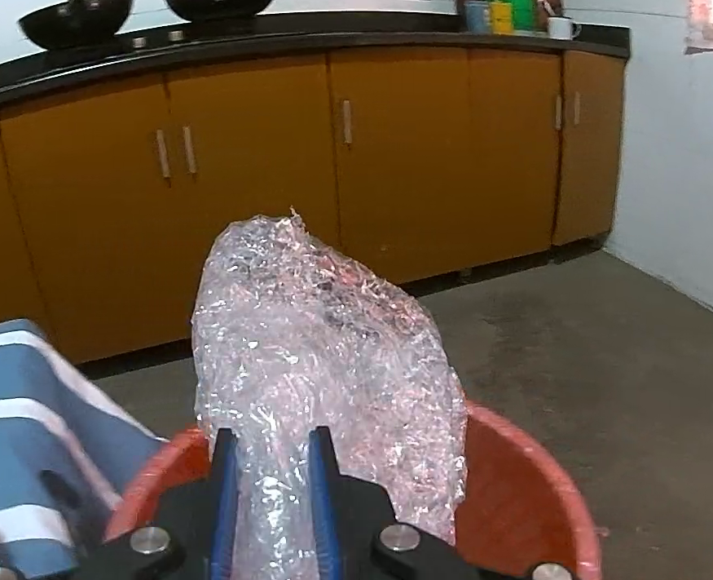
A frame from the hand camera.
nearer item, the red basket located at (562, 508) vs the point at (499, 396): the red basket located at (562, 508)
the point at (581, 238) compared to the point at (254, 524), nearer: the point at (254, 524)
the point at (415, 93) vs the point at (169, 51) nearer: the point at (169, 51)
